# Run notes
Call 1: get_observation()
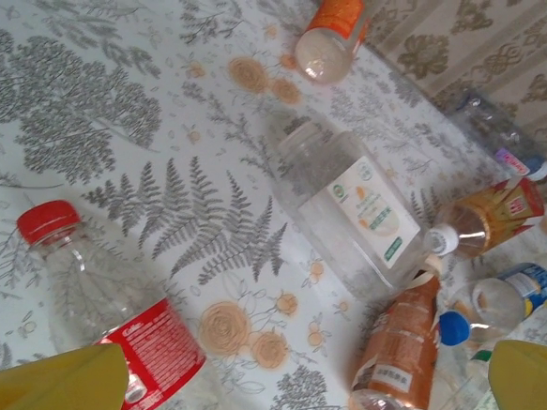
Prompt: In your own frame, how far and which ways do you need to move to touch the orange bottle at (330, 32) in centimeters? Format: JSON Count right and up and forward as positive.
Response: {"right_cm": 2.5, "up_cm": 8.6, "forward_cm": 32.0}

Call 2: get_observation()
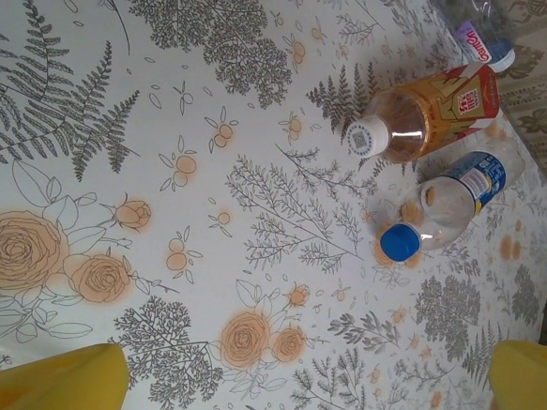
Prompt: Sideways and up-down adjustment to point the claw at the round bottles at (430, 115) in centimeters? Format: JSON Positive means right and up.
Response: {"right_cm": 10.1, "up_cm": 2.5}

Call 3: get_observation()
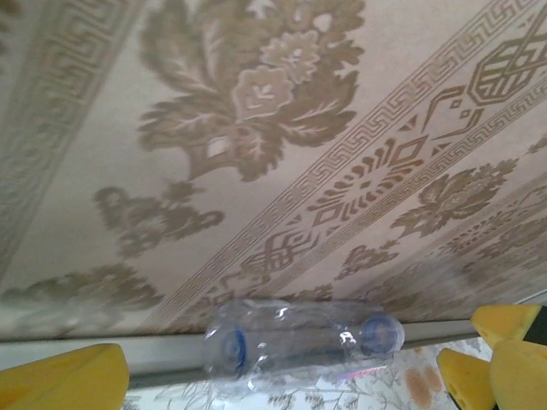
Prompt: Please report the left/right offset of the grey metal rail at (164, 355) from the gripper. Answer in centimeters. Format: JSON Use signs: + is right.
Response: {"right_cm": -8.1}

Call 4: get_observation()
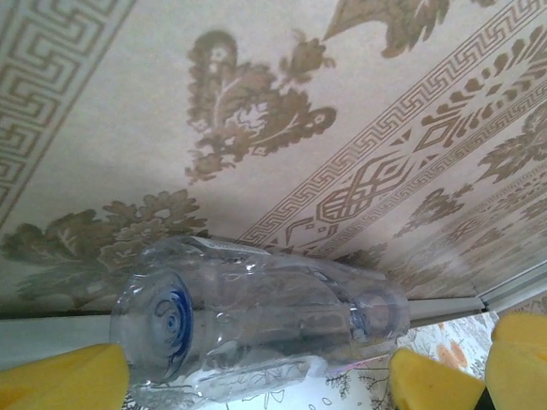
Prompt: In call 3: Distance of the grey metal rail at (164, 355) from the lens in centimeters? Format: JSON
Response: {"answer_cm": 21.1}

